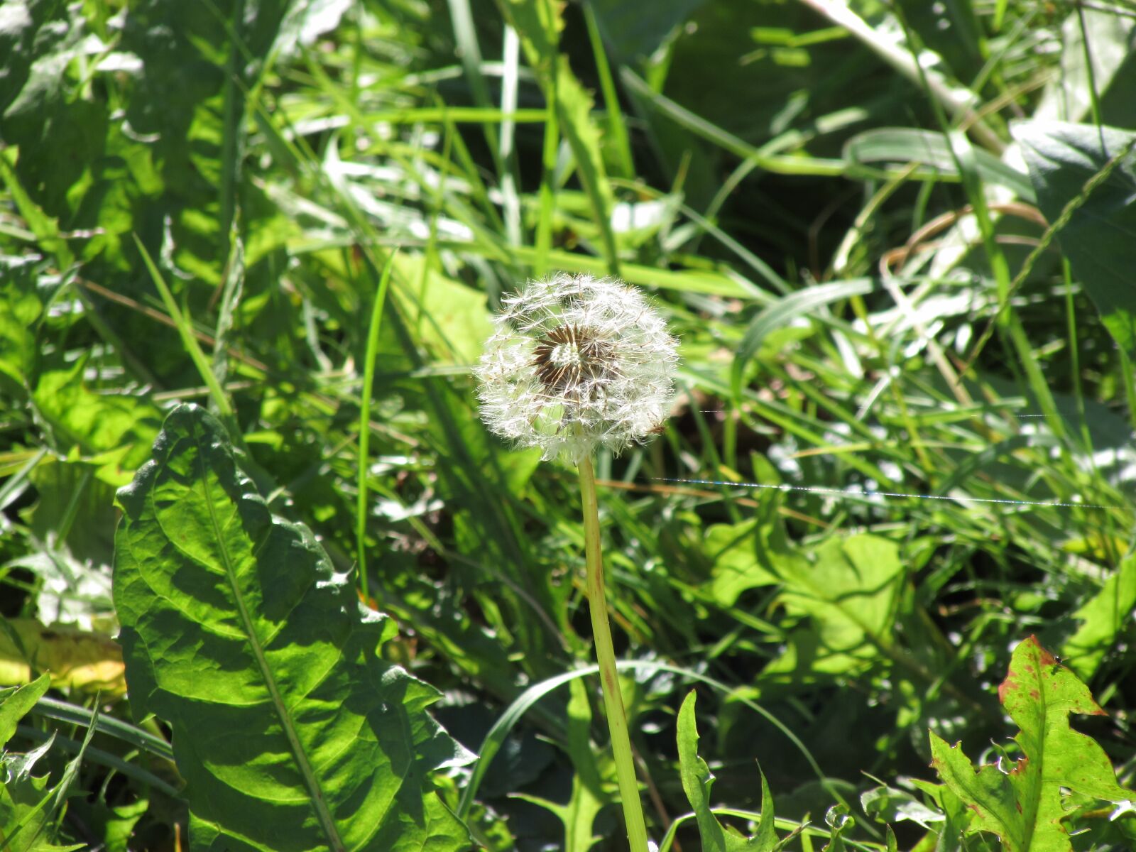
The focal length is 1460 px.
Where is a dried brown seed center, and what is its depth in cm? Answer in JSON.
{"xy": [574, 361], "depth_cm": 30.4}
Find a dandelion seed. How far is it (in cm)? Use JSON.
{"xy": [576, 368], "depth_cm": 30.4}
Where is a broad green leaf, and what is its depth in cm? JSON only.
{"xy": [840, 607], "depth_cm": 41.4}
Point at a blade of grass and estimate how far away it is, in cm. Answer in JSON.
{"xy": [366, 426], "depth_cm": 37.4}
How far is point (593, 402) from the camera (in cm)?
30.3
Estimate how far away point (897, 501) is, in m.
0.454
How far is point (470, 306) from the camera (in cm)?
49.4
